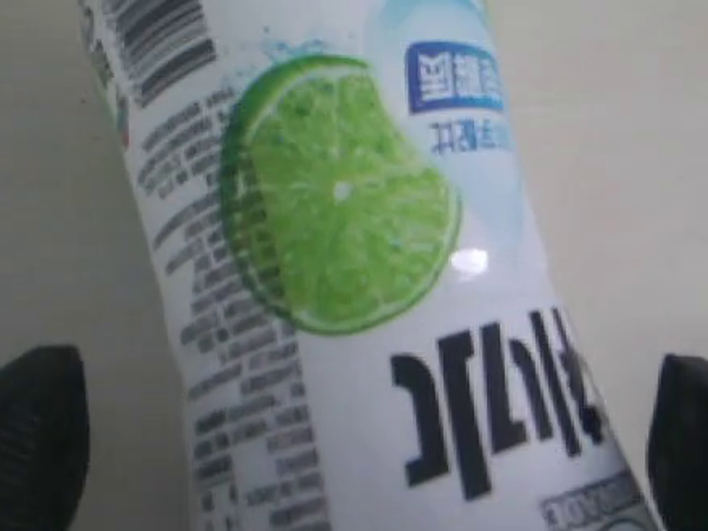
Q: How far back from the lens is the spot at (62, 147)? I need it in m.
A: 0.164
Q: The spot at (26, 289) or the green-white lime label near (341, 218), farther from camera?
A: spot at (26, 289)
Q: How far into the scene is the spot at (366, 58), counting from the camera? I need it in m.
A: 0.107
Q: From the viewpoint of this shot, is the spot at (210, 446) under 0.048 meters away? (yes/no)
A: no
